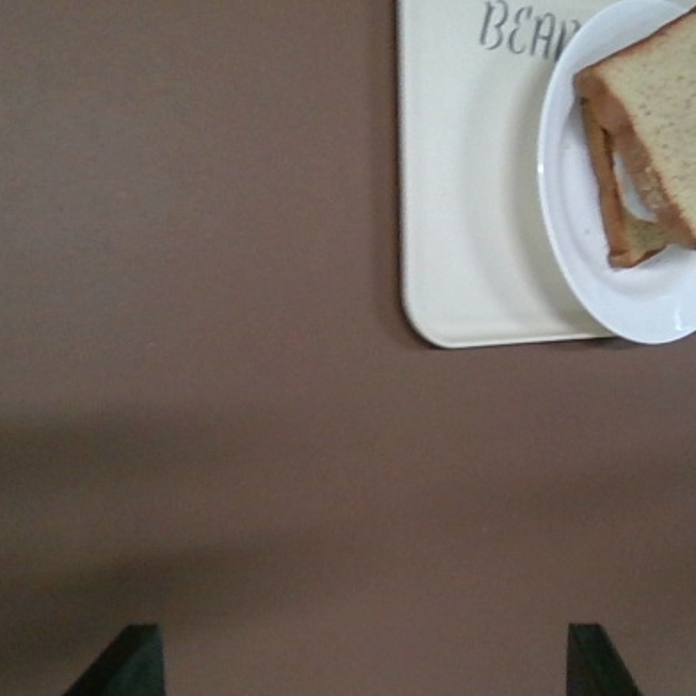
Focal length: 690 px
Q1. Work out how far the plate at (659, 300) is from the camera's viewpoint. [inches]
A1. 20.0in

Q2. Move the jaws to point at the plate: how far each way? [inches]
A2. right by 7.6in, then up by 3.5in

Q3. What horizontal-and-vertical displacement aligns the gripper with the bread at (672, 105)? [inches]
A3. right by 6.9in, then up by 8.3in

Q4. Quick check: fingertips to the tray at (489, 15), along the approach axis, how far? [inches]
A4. 10.7in

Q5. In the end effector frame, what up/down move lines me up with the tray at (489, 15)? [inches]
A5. up by 10.2in

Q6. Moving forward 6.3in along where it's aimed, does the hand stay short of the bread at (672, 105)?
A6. yes

